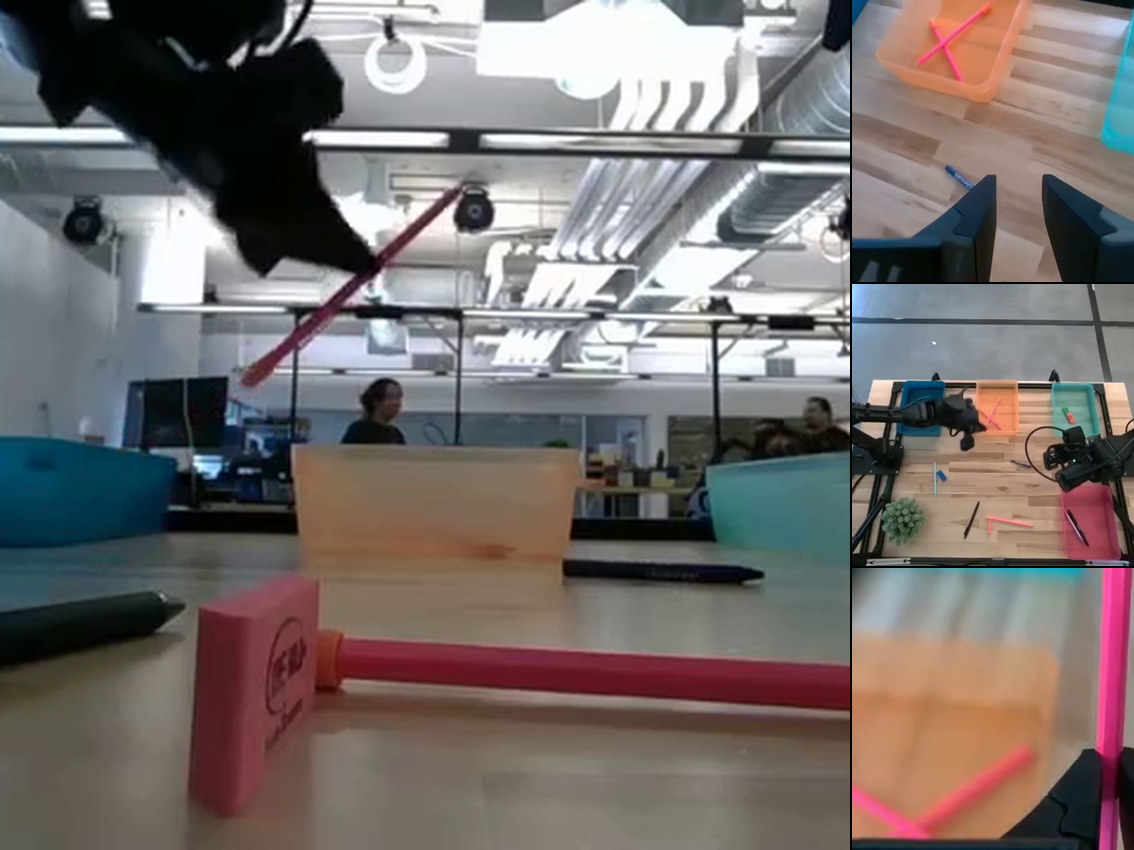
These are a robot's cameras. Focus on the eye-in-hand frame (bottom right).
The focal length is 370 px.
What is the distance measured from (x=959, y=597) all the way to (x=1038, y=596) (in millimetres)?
87

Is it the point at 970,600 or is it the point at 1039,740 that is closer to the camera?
the point at 1039,740

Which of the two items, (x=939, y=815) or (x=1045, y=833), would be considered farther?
(x=939, y=815)

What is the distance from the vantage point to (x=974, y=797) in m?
0.286

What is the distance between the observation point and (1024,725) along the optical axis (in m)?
0.315

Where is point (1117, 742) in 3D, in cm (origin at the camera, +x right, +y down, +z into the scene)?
(3.3, 0.9, 9.3)

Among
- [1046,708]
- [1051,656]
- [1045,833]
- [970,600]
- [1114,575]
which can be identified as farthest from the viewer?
[970,600]

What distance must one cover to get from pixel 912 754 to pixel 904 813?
0.159 feet

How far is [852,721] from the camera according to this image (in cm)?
34.7

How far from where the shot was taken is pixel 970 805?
28.4 centimetres

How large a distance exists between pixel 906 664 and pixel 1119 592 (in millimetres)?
255

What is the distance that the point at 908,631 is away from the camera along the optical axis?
40.1 cm

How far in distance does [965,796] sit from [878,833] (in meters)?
0.065

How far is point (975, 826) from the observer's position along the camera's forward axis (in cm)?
27.5

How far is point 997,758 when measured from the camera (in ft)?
0.990

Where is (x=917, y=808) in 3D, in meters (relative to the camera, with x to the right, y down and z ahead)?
(-0.054, 0.074, 0.291)

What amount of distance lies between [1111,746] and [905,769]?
9.55 inches

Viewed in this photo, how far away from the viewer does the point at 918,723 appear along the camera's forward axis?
13.17 inches

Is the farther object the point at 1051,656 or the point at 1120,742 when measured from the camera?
the point at 1051,656

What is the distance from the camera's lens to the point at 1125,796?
3.14 inches

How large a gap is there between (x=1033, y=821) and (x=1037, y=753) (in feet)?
0.771

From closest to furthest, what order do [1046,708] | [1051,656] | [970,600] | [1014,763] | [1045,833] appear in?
[1045,833] → [1051,656] → [1014,763] → [1046,708] → [970,600]

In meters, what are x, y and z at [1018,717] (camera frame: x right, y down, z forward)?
(0.023, 0.007, 0.320)
